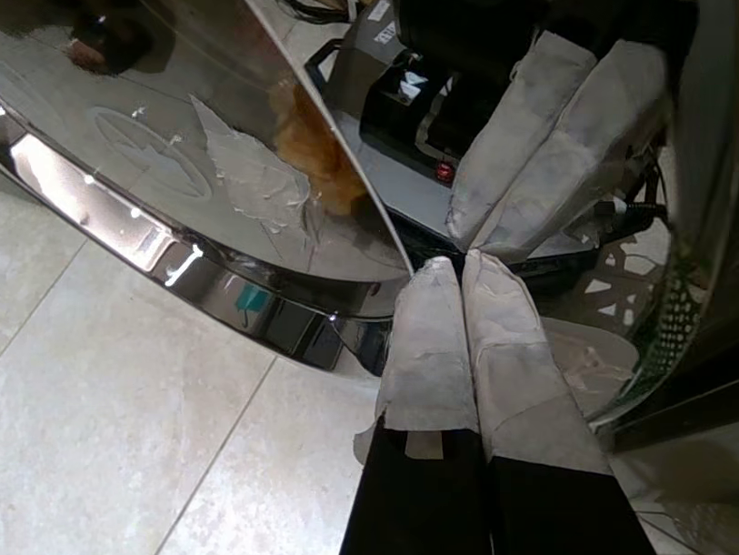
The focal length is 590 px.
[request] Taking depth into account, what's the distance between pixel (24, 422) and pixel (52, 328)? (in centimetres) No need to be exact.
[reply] 14 centimetres.
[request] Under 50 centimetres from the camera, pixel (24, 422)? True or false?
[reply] False.
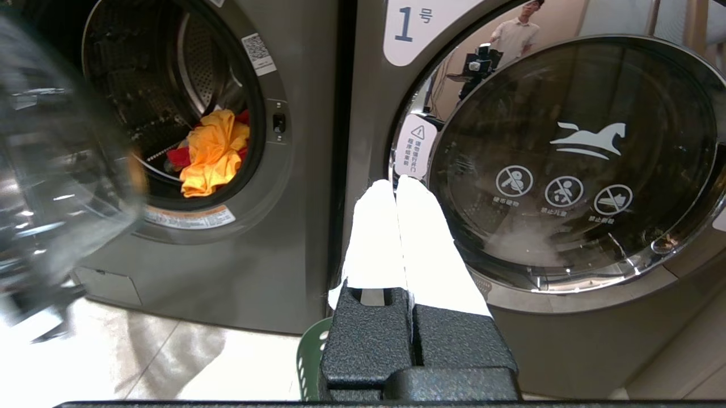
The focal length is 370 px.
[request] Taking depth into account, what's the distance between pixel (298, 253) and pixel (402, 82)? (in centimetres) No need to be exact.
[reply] 45 centimetres.
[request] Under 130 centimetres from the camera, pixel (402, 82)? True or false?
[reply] True.
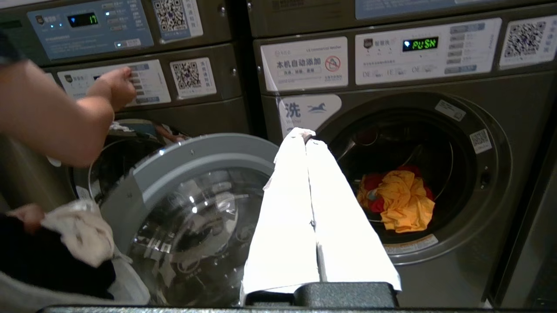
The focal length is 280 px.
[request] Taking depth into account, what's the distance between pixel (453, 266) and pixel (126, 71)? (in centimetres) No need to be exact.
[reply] 112 centimetres.
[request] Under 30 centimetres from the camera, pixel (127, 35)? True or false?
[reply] False.
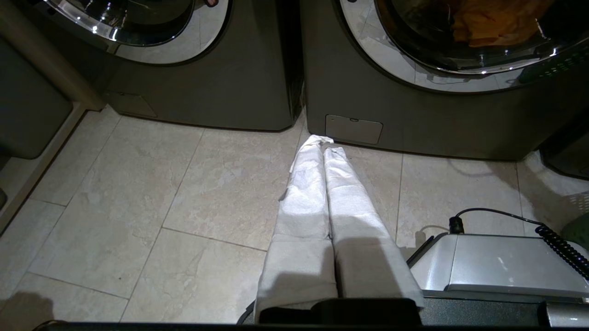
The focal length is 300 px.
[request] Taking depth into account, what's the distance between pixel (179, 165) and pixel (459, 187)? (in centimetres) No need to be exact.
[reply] 100 centimetres.
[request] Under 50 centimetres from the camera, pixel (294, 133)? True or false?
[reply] False.
